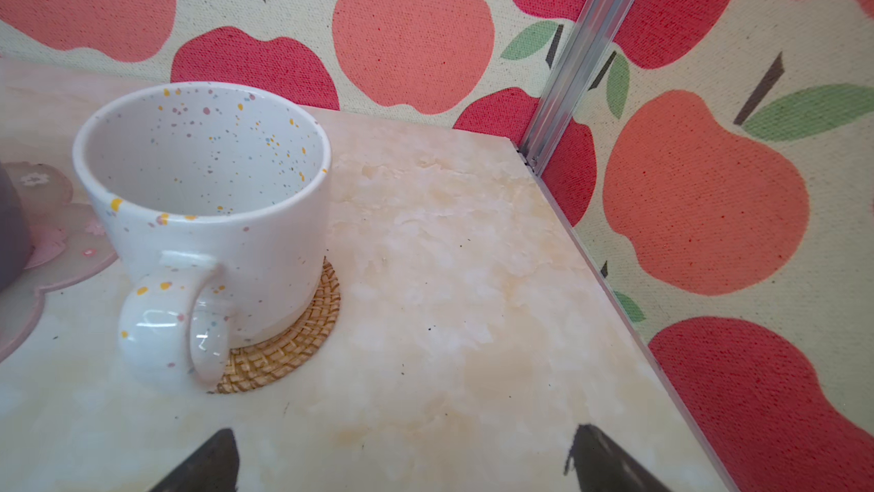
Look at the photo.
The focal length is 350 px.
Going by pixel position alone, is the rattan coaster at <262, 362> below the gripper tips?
no
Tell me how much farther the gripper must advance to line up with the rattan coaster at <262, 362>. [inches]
3.0 inches
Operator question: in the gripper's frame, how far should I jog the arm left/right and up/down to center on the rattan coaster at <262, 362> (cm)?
left by 7.5 centimeters and down by 4.1 centimeters
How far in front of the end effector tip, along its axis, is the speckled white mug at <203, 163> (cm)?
11.9 centimeters
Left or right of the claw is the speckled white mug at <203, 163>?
left
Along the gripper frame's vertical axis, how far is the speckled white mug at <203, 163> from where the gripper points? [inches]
up by 1.8 inches
